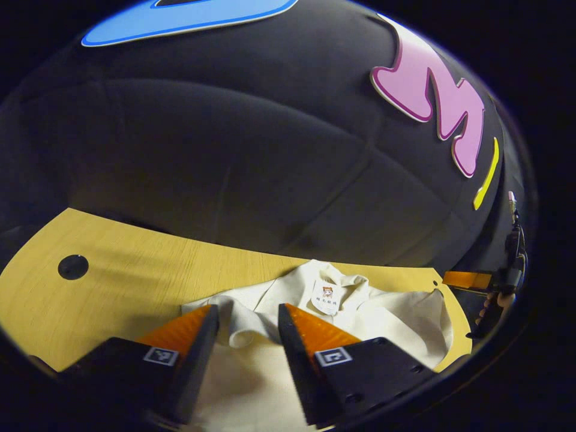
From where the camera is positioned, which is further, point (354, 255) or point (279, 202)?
point (354, 255)

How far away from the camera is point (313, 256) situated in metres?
0.34

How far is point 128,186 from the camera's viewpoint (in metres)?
0.19

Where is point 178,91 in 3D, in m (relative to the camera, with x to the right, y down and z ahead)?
(-0.101, -0.147, 0.131)

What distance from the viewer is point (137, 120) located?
137 mm

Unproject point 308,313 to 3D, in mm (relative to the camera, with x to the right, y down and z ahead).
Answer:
(19, 81, 126)

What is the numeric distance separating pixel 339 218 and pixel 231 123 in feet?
0.69

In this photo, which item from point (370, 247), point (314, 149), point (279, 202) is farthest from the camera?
point (370, 247)

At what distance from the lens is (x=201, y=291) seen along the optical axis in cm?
21.0

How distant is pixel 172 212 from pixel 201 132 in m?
0.13

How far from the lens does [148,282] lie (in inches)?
7.10

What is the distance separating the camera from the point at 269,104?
0.17 meters

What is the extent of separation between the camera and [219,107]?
0.16 meters

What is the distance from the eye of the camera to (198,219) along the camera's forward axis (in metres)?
0.25

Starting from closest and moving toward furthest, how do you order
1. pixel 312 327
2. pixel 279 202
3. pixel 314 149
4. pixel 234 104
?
pixel 312 327
pixel 234 104
pixel 314 149
pixel 279 202

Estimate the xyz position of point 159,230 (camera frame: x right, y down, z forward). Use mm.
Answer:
(-197, 25, 249)

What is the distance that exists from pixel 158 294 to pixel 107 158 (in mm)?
211

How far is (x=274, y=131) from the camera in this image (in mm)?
186

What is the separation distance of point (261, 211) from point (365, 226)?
7.06 inches

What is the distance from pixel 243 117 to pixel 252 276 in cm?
23.9

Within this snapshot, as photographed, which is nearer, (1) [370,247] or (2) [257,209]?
(2) [257,209]

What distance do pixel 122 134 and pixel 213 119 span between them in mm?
114

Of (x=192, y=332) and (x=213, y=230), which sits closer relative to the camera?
(x=192, y=332)
